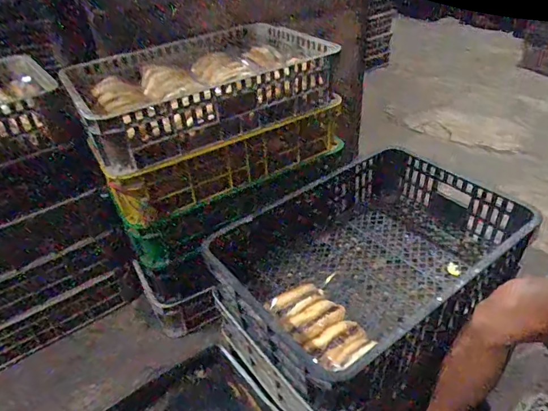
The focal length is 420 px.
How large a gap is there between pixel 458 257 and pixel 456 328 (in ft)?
0.69

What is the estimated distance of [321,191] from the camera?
3.682 feet

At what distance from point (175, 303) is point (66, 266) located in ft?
1.02

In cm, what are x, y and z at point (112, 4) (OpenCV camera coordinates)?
(-42.5, -53.0, 110.9)

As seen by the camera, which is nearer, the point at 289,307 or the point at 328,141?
the point at 289,307

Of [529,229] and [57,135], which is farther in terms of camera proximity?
[57,135]

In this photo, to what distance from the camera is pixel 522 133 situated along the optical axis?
2.21 m

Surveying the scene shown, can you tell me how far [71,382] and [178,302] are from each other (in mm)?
322

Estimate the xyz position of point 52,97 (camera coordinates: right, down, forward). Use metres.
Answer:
(-0.515, -0.250, 0.976)

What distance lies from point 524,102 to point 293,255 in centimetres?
200.6

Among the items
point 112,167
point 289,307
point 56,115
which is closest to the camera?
point 289,307

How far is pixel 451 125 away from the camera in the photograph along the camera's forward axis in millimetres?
2287

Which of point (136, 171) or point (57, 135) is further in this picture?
point (57, 135)

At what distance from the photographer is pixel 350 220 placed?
110.8cm

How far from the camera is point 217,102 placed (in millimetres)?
910

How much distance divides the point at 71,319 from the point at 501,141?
2.16 metres

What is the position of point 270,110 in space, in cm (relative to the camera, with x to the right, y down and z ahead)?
(-0.9, -22.3, 99.0)

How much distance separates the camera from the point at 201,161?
38.59 inches

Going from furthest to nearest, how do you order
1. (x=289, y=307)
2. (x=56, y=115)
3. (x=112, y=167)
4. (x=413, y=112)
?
(x=413, y=112) > (x=56, y=115) > (x=112, y=167) > (x=289, y=307)

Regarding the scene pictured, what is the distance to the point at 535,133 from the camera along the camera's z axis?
220.7 centimetres

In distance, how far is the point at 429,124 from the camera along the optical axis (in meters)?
2.32

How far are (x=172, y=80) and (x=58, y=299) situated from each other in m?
0.69

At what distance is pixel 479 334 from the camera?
731 millimetres
